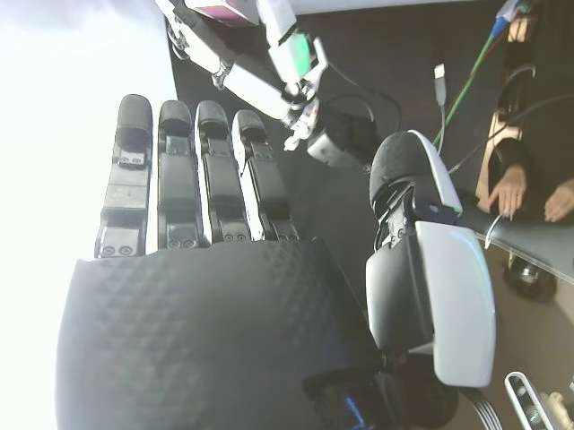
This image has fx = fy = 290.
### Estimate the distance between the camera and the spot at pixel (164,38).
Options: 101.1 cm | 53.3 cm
53.3 cm

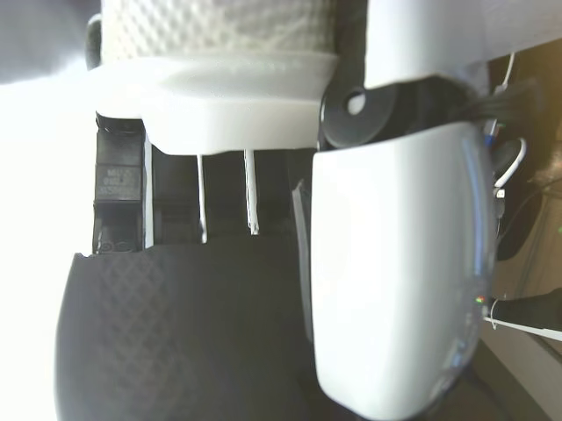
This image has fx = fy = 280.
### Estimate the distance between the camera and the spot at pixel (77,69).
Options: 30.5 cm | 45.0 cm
30.5 cm

